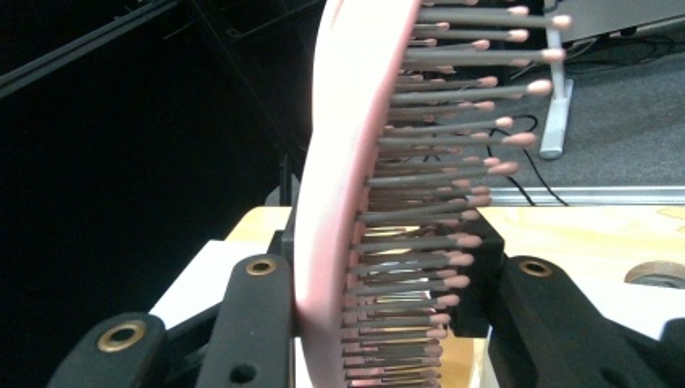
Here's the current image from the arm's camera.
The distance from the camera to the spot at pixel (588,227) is 12.5 in.
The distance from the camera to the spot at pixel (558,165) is 46.6 in.
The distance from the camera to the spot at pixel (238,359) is 2.0 in.
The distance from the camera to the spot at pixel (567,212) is 13.3 in.
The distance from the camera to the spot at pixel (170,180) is 47.1 in.
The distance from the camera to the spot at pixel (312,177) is 2.4 in.
